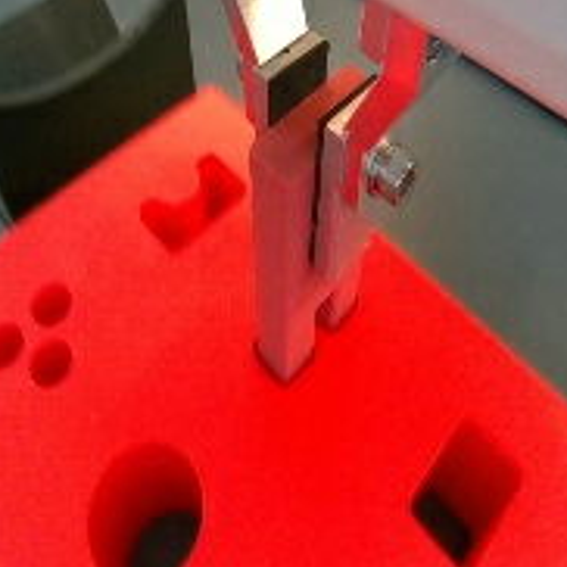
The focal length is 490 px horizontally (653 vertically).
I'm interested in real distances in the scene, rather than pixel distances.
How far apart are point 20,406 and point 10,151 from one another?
0.348 ft

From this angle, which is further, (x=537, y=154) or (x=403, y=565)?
(x=537, y=154)

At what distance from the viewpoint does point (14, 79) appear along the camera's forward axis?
29.9cm

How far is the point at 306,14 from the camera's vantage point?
35.7cm

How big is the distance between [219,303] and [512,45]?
0.131 meters

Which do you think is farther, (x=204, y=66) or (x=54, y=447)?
(x=204, y=66)

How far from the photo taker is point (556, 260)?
0.262 meters

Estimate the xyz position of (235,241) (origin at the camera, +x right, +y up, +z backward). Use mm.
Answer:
(-20, 13, -199)

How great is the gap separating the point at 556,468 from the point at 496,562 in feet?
0.110

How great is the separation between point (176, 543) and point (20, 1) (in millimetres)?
341

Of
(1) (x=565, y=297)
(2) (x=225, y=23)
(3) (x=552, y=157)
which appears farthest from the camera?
(2) (x=225, y=23)

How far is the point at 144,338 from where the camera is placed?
0.576 ft

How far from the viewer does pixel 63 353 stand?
17.6cm

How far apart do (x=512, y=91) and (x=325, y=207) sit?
0.825ft

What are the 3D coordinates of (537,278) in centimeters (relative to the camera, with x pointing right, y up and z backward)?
(13.3, 0.2, -25.6)

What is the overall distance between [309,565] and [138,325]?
0.288 ft

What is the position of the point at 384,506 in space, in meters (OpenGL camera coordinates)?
(0.031, -0.052, -0.148)

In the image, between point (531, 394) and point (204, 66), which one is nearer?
point (531, 394)

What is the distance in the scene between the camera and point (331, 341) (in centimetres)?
17.7

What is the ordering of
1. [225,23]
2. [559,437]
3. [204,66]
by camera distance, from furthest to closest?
[225,23], [204,66], [559,437]

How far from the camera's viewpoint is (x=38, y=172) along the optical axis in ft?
0.786

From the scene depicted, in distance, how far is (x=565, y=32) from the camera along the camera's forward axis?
0.212ft

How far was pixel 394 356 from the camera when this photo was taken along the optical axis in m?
0.174
